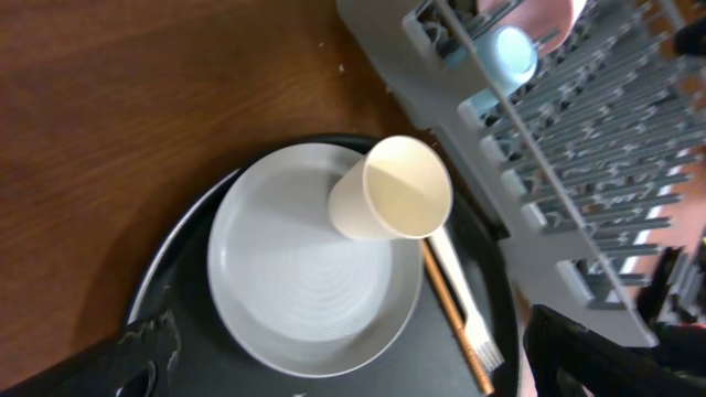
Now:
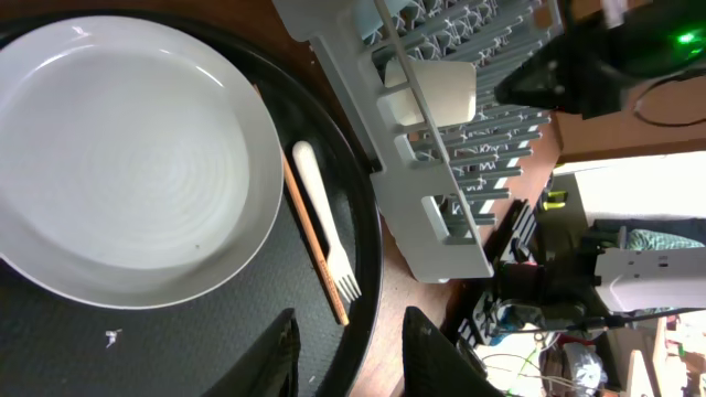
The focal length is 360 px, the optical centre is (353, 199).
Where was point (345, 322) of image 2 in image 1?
[488, 391]
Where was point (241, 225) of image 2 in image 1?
[388, 299]
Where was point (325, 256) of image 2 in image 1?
[463, 324]
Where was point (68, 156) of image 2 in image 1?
[266, 254]
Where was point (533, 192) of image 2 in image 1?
[689, 235]
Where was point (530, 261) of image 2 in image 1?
[699, 323]
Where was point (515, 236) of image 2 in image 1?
[673, 292]
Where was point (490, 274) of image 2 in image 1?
[650, 343]
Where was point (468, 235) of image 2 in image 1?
[613, 297]
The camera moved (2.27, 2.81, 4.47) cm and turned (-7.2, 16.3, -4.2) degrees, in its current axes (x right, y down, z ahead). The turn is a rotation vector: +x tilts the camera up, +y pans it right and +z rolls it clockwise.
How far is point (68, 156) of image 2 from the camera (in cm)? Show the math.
Same point in image 1: (266, 254)
Lens distortion: small
With the camera's turn undone = (266, 254) rotated by (7.2, -16.3, 4.2) degrees = (145, 201)
Disparity in x = 145 − 68 = 77 px
Pixels from centre = 145 − 353 = -208 px
Depth = (focal length × move right − pixels from centre × move ahead) ÷ disparity = (360 × 2.27 − (-208) × 4.47) ÷ 77 = (817.2 − (-929.76)) ÷ 77 = 1746.96 ÷ 77 = 22.7 cm
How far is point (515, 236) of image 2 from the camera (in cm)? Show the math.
Same point in image 1: (673, 292)
Lens distortion: small
With the camera's turn undone = (673, 292) rotated by (7.2, -16.3, 4.2) degrees = (514, 249)
Disparity in y = 249 − 236 = 13 px
Pixels from centre = 249 − 199 = 50 px
Depth = (focal length × move down − pixels from centre × move ahead) ÷ disparity = (360 × 2.81 − 50 × 4.47) ÷ 13 = (1011.6 − 223.5) ÷ 13 = 788.1 ÷ 13 = 60.6 cm
